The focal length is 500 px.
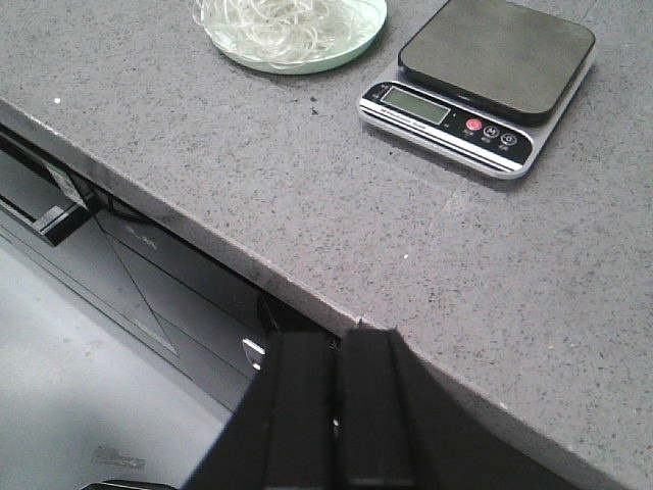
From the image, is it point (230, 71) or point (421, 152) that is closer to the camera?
point (421, 152)

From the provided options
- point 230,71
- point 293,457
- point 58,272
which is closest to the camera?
point 293,457

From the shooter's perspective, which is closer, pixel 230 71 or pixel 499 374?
pixel 499 374

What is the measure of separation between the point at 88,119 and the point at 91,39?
122 mm

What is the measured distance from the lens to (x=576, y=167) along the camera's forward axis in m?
0.40

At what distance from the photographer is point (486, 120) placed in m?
0.40

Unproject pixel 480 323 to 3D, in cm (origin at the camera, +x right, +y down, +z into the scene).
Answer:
(10.1, 5.8, 32.4)

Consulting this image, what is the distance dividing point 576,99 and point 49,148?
0.48 m

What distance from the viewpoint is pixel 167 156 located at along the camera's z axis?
0.41 m

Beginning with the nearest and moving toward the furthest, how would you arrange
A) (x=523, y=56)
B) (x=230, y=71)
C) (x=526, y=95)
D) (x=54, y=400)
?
(x=526, y=95) → (x=523, y=56) → (x=230, y=71) → (x=54, y=400)

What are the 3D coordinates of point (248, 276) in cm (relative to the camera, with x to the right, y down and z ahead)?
(-5.6, 3.2, 37.6)

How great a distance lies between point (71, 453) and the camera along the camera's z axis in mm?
1124

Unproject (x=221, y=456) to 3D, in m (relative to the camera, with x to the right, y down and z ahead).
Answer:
(-0.015, 0.032, 0.073)

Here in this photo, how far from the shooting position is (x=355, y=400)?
0.287 ft

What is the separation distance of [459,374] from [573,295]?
9.9 centimetres

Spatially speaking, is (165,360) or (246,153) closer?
(246,153)

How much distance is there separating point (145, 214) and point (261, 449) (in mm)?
409

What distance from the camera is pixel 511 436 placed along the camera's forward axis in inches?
12.19

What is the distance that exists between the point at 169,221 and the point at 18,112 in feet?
0.60

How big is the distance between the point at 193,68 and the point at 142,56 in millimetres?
55

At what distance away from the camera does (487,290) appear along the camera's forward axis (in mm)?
338

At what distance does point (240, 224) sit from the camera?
1.217 feet

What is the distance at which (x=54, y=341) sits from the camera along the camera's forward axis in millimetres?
1283
